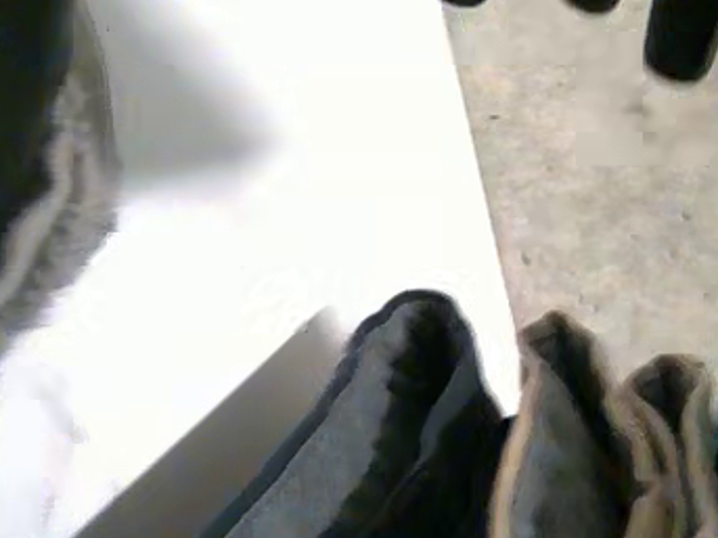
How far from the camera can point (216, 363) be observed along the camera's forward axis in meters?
0.23

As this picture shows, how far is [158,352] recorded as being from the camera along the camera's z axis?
21.3 cm

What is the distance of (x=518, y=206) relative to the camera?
1.753 feet

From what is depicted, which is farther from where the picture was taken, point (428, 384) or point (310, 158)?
point (310, 158)

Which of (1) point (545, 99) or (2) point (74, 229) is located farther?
(1) point (545, 99)

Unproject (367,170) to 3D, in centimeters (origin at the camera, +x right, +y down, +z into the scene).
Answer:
(0.4, -4.2, 35.8)

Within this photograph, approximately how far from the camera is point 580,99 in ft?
1.64

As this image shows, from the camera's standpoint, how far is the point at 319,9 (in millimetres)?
338

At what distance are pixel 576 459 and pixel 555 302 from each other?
367mm

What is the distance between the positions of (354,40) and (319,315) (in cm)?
14.0

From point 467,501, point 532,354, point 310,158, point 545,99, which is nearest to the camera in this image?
point 467,501

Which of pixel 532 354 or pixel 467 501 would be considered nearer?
pixel 467 501

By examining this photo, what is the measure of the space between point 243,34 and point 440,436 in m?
0.15

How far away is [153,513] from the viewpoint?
0.20 m

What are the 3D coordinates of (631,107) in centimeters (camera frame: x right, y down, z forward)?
(16.5, -9.8, 49.0)

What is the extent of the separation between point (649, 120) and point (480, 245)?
0.13 metres

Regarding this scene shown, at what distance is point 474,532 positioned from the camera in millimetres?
175

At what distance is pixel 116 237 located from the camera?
20.7cm

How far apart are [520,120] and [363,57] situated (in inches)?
6.87

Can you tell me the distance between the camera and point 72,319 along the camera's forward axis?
19.0cm

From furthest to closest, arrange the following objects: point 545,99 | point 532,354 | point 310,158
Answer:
point 545,99 > point 310,158 > point 532,354

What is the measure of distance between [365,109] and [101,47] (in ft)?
0.56

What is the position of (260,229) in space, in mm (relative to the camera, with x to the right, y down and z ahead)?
(-31, -13, 268)
